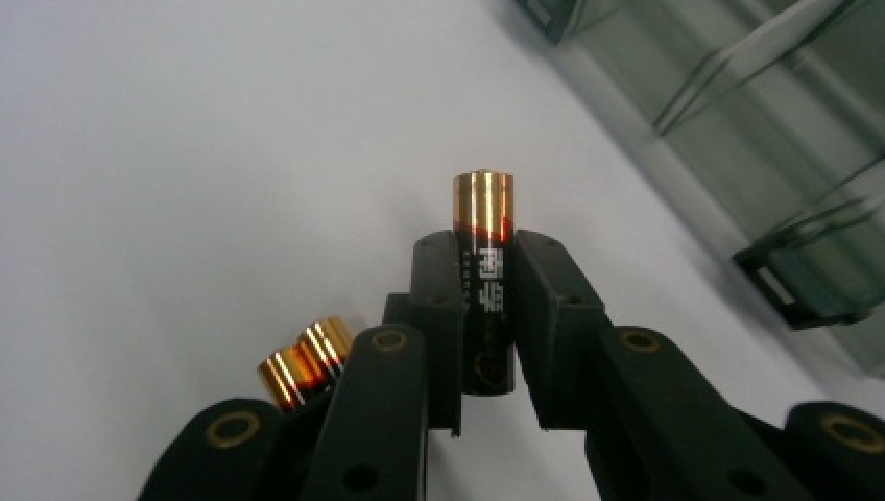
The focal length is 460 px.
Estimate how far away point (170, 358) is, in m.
0.145
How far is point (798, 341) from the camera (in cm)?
13.7
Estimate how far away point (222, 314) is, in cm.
14.8
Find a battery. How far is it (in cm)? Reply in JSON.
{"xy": [483, 186], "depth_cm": 9.8}
